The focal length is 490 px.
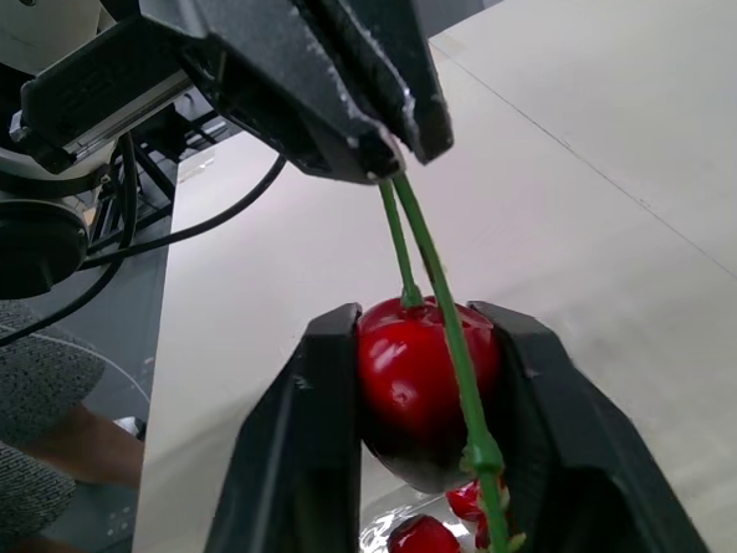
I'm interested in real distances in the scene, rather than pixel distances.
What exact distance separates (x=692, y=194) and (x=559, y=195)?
86 mm

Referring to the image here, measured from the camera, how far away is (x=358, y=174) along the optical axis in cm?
7.3

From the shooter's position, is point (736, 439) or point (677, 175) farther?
point (677, 175)

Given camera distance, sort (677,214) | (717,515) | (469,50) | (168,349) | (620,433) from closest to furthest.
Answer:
(620,433), (717,515), (677,214), (168,349), (469,50)

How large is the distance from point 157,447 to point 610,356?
12.23 inches

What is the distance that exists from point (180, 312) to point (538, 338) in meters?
0.434

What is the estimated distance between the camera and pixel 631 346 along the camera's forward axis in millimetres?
260

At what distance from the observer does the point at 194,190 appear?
0.636 meters

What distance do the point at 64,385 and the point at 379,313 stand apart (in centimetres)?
91.4

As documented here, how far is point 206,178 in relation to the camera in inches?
25.40

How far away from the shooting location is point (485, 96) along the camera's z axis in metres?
0.509

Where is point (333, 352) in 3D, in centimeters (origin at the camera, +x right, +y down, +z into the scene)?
(-0.5, 1.1, 7.2)

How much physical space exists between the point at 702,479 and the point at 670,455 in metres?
0.015

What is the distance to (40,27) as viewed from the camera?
16.2 cm

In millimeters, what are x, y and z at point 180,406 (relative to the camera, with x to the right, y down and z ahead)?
(-144, 100, 370)

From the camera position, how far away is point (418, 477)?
78 millimetres

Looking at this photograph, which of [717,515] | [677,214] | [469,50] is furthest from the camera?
[469,50]

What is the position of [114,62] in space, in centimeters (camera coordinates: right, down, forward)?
(-6.1, -5.1, 11.6)

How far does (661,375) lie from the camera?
9.57 inches

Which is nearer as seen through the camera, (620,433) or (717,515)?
(620,433)

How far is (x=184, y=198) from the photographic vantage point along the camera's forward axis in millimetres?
629

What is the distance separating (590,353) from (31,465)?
0.747 m

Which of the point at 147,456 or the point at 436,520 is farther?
the point at 147,456
